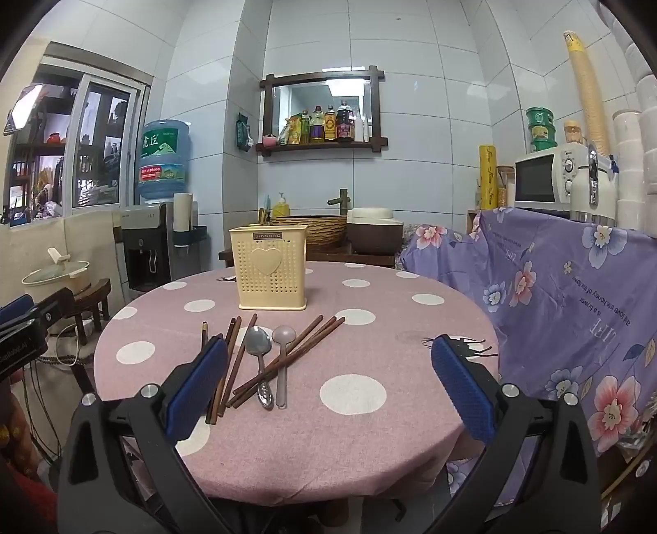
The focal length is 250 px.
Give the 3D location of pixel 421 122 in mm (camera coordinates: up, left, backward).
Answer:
(840, -542, -1247)

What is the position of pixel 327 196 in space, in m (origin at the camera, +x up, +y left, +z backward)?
(0.397, 0.006, -1.435)

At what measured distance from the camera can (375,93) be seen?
3.990 ft

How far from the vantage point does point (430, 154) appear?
128.7 cm

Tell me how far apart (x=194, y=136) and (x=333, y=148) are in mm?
792

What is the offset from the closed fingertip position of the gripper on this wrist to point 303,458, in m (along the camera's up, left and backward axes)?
(-0.121, 0.022, -0.031)

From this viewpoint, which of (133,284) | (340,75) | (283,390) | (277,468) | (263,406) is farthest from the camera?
(340,75)

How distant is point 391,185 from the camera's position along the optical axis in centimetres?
136.7

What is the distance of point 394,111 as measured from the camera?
1.256 m

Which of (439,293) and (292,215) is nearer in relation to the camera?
(439,293)

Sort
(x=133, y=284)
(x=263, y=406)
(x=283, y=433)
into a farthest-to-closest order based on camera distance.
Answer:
(x=133, y=284), (x=263, y=406), (x=283, y=433)

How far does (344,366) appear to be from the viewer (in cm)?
29.8

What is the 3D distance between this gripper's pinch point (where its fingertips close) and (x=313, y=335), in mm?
246

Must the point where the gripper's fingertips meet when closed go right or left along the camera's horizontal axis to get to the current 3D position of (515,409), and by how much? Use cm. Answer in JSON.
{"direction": "right", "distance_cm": 5.5}

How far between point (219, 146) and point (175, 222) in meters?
0.429

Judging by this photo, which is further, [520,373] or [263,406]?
[520,373]

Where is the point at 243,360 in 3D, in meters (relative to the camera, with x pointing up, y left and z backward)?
(-0.125, 0.112, -0.303)

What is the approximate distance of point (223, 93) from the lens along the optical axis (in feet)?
3.238

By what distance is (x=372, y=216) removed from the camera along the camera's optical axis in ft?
3.122

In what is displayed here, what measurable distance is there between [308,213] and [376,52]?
116.9 cm

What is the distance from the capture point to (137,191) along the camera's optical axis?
103.1 cm

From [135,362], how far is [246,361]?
17.1 cm

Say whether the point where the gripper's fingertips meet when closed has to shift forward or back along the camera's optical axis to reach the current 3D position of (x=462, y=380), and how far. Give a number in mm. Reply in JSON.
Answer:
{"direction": "back", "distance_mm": 54}

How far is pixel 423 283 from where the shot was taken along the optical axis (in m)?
0.628

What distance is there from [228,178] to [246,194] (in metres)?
0.211

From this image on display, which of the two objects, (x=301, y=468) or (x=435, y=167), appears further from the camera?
(x=435, y=167)

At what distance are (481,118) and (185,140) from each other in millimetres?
1693
